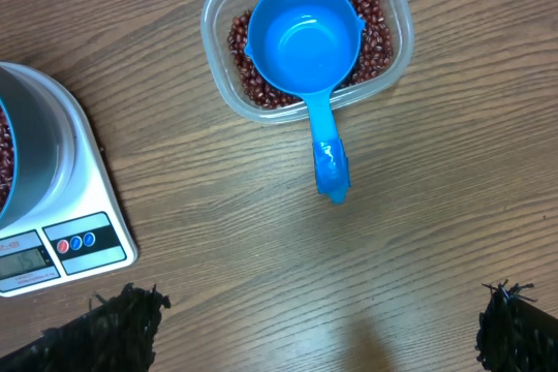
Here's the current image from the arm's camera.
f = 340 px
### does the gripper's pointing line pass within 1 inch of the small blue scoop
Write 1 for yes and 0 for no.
0

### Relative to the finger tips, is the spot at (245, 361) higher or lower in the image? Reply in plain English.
The spot at (245, 361) is lower in the image.

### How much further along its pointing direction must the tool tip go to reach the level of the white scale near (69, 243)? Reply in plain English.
Ignoring sideways offset, the white scale is ahead of the fingertips along the gripper's axis by 8.1 inches.

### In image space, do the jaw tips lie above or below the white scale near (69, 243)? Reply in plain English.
The jaw tips appear below the white scale near (69, 243) in the picture.

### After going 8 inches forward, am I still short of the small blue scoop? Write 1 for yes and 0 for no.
1

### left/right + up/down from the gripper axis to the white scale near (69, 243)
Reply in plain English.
In the tool frame, pointing the fingers straight at the white scale near (69, 243) calls for a shift of 10.2 inches left and 4.8 inches down.

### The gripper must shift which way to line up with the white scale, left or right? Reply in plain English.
Horizontally, the white scale is offset from the gripper to the left.

